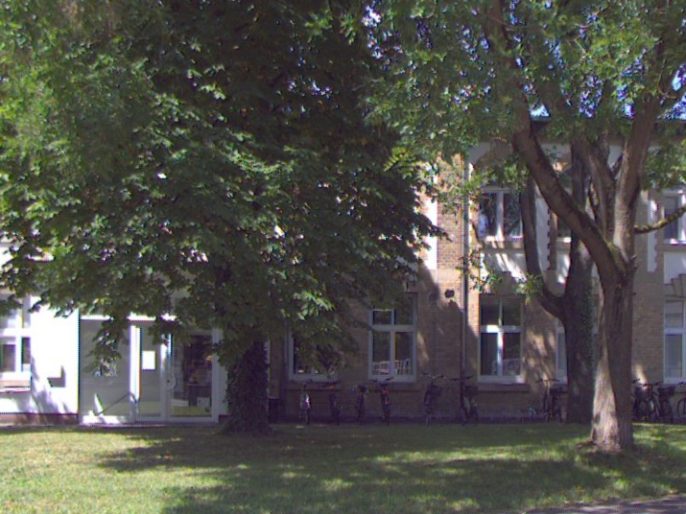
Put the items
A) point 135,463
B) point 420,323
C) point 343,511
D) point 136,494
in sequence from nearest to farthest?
point 343,511
point 136,494
point 135,463
point 420,323

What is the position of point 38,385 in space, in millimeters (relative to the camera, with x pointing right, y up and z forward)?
(-7270, -2959, 22563)

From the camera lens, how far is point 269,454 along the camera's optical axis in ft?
39.9

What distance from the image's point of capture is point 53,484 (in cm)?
931

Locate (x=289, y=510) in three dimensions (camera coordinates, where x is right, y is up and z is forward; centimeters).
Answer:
(-46, -208, 790)

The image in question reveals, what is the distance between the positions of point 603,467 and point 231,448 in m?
5.30

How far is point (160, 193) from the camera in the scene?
451 inches

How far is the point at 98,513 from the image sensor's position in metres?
7.67

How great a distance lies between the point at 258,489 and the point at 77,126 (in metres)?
3.67

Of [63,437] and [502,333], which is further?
[502,333]

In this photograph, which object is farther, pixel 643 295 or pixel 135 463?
pixel 643 295

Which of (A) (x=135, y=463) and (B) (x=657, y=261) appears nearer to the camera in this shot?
(A) (x=135, y=463)

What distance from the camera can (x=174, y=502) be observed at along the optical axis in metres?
8.28

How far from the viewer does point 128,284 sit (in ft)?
36.4

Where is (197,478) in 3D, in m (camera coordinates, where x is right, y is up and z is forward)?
(-1.54, -2.25, 9.81)

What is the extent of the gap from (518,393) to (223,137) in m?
14.5

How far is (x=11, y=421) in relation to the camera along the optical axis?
19.6 metres

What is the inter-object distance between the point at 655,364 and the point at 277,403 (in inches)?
397

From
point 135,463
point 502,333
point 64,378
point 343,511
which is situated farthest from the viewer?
point 502,333

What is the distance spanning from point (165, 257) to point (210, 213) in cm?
72

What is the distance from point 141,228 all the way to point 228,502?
400 cm

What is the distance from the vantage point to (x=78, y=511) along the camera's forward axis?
790 centimetres

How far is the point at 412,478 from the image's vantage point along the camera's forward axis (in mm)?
9833
